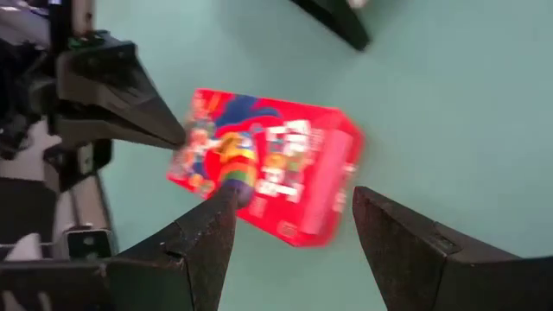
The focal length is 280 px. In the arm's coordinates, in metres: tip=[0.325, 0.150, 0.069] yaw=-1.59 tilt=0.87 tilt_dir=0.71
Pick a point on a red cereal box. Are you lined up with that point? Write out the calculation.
Red cereal box: pixel (273, 147)
Going straight down, the gripper lands at: (370, 209)
Gap right in the image ≈ -0.039 m
Gap up in the image ≈ 0.035 m
Image right, in the arm's axes = (cos(yaw), sin(yaw)) = (cos(-1.59), sin(-1.59)) = (-0.019, -1.000)
Image up, in the arm's axes = (-sin(yaw), cos(yaw)) = (1.000, -0.019)
Move = gap right × image right + gap up × image up = -0.039 × (-0.019, -1.000) + 0.035 × (1.000, -0.019) = (0.036, 0.038) m
New position = tip + move = (0.325, 0.150) + (0.036, 0.038) = (0.361, 0.188) m
Distance to move = √(0.036² + 0.038²) = 0.052 m
Lined up (within 0.02 m)? 0.052 ≥ 0.02, so no
